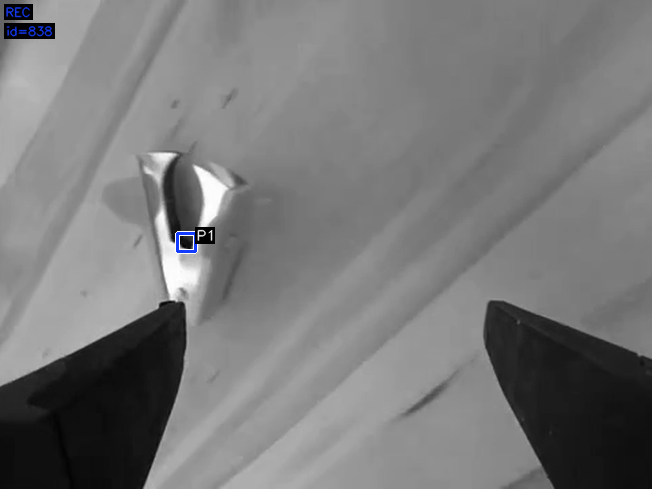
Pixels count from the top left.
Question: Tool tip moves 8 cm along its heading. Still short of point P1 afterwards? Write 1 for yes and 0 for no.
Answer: 0

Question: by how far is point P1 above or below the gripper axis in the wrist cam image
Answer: Up 1.0 cm

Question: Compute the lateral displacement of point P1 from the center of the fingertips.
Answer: Left 4.6 cm

